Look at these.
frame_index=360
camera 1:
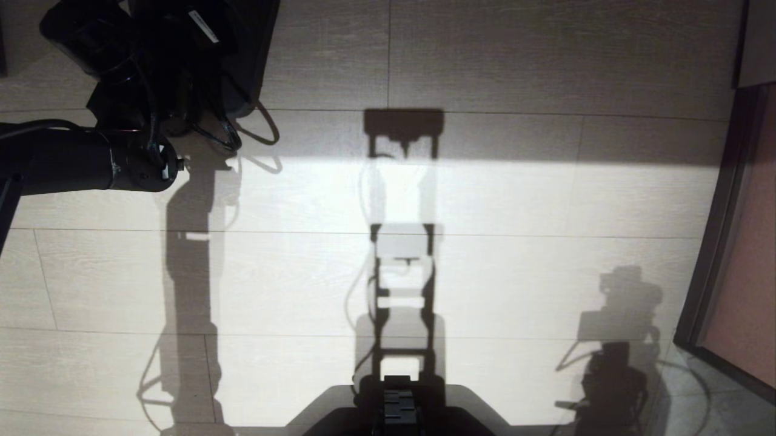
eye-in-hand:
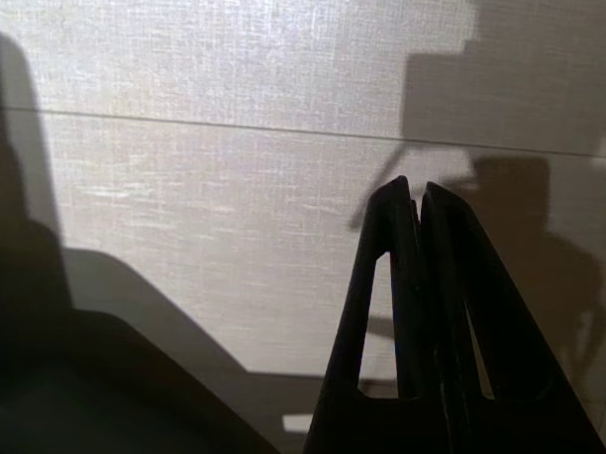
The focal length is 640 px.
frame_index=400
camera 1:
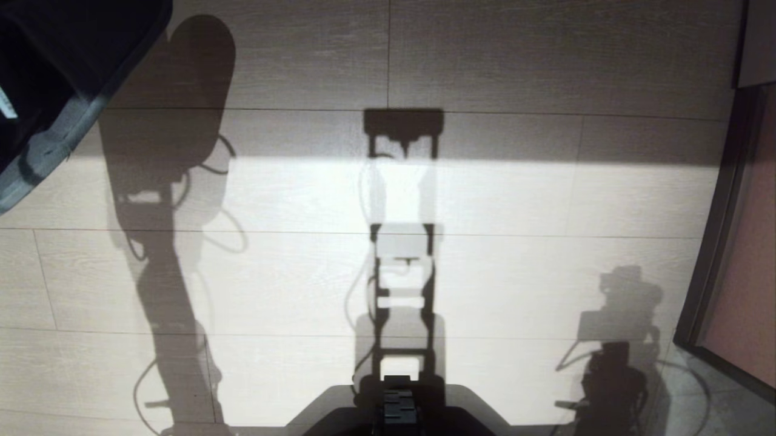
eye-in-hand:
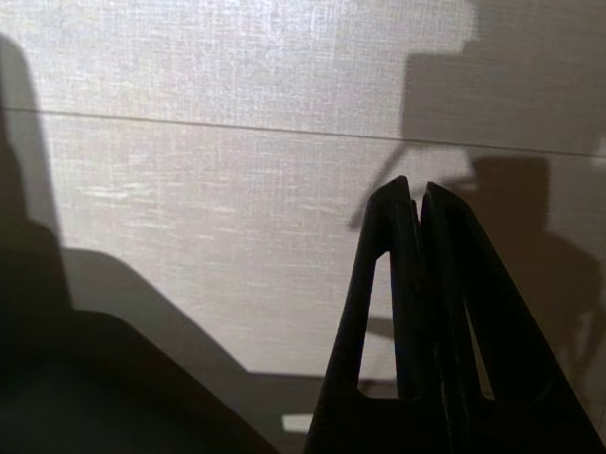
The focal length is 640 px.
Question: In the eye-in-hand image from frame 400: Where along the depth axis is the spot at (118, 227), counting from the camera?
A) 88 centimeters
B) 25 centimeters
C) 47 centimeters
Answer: C

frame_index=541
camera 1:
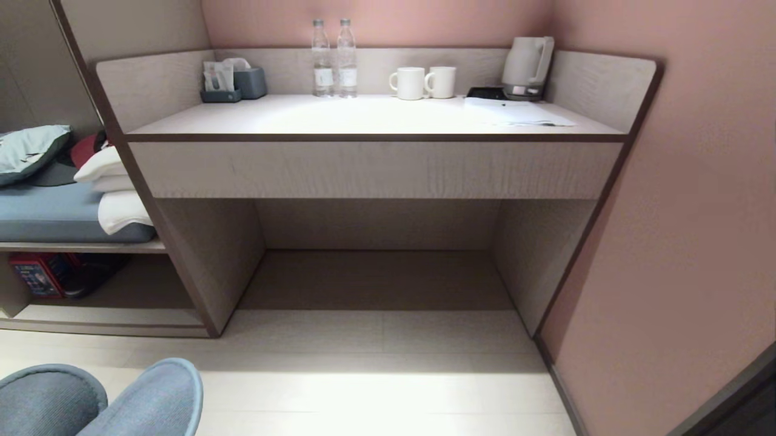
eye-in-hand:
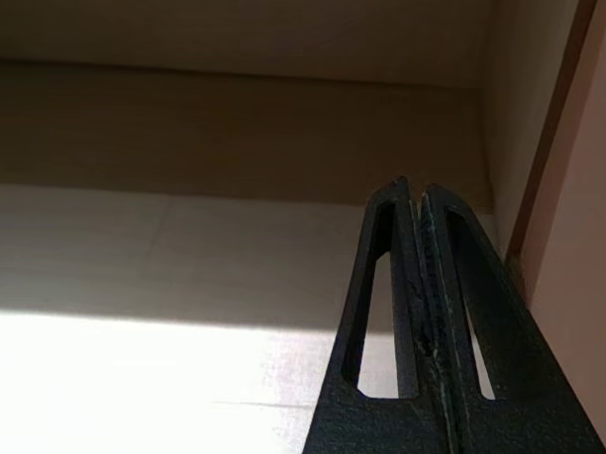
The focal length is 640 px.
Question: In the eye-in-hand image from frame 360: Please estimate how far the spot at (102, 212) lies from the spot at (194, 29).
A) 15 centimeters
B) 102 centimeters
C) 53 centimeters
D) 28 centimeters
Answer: A

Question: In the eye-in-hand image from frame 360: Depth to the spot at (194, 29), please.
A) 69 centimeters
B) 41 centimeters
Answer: B

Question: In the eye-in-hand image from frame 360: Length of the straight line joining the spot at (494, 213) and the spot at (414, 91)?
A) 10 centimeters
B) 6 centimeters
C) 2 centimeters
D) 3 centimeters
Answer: A

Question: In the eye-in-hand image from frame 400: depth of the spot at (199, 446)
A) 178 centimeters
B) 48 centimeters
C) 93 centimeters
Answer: B

